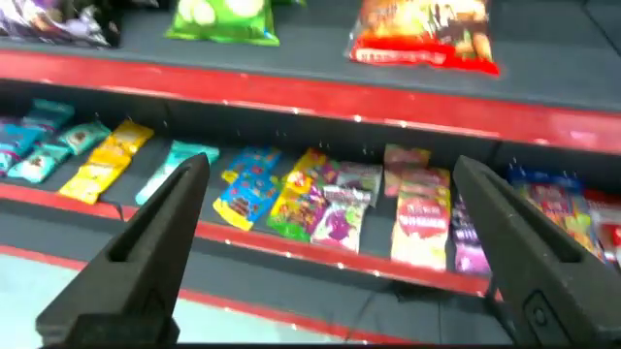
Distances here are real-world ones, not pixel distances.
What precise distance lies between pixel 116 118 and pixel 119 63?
664 mm

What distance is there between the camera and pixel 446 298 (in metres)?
0.970

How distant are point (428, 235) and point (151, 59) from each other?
0.588 m

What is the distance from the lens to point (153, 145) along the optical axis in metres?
0.907

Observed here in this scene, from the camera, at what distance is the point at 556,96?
0.343 metres

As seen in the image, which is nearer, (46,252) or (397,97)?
(397,97)

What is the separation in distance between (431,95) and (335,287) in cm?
77.9

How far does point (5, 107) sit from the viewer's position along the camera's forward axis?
40.53 inches

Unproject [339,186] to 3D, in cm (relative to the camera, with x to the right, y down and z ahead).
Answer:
(6.0, 1.5, 75.0)

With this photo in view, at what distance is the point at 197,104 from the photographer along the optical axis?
863 millimetres

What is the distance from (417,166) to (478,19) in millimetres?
464

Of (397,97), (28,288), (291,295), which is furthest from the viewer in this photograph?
(28,288)

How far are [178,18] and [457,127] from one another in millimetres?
394

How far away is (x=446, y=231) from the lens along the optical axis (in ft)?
2.202

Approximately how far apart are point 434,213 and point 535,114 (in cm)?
37.3

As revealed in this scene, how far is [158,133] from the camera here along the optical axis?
94.1cm

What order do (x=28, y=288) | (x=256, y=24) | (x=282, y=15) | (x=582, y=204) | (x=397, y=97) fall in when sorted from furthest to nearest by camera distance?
1. (x=28, y=288)
2. (x=582, y=204)
3. (x=282, y=15)
4. (x=256, y=24)
5. (x=397, y=97)

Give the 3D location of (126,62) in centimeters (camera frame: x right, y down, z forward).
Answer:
(-25.0, -15.8, 42.0)

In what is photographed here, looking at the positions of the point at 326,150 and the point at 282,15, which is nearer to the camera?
the point at 282,15

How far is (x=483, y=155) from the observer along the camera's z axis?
0.762 m

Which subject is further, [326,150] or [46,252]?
[46,252]

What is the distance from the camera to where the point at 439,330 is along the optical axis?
930 mm

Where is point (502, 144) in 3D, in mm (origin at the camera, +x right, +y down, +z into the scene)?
(437, -83, 739)
